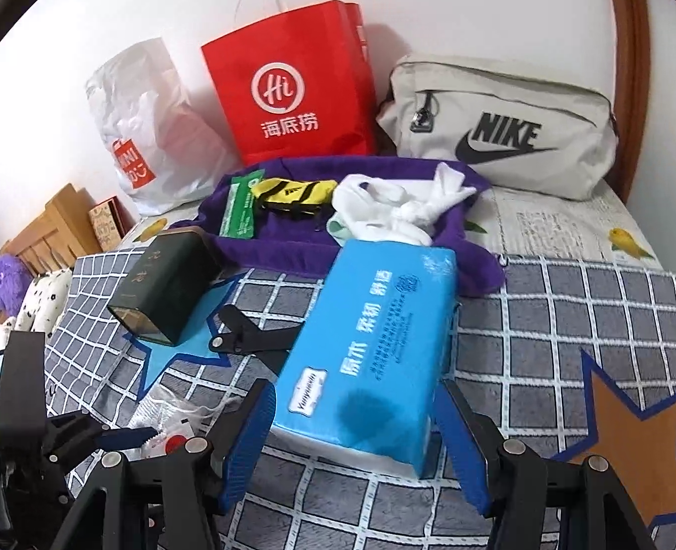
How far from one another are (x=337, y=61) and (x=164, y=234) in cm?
31.4

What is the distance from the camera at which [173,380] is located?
0.246m

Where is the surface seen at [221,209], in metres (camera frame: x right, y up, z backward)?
(-0.167, 0.097, -0.415)

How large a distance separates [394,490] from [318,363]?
0.093 metres

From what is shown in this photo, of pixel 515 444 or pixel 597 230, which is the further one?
pixel 597 230

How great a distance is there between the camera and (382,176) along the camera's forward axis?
1.340 ft

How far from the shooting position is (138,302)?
0.245 meters

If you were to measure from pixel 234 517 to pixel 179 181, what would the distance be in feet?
1.633

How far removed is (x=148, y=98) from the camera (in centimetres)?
36.1

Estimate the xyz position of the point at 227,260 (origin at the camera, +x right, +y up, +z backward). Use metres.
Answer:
(-0.128, 0.018, -0.339)

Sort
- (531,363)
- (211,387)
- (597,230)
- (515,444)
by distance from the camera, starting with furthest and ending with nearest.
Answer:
1. (597,230)
2. (211,387)
3. (531,363)
4. (515,444)

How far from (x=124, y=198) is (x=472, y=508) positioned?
104.0 cm

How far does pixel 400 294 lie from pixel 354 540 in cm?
15.7

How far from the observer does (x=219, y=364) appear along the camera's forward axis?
252 mm

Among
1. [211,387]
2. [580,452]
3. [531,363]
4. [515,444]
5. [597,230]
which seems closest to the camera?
[515,444]

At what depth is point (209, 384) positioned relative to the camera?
236 millimetres

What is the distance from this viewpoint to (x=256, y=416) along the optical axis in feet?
0.296

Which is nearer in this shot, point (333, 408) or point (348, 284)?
point (333, 408)

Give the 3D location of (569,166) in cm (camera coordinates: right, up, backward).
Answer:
(30.0, 15.4, -30.3)

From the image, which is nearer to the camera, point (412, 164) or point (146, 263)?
point (146, 263)

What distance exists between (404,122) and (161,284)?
0.369 meters

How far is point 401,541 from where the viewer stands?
0.124 m

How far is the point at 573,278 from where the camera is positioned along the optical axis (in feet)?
0.722
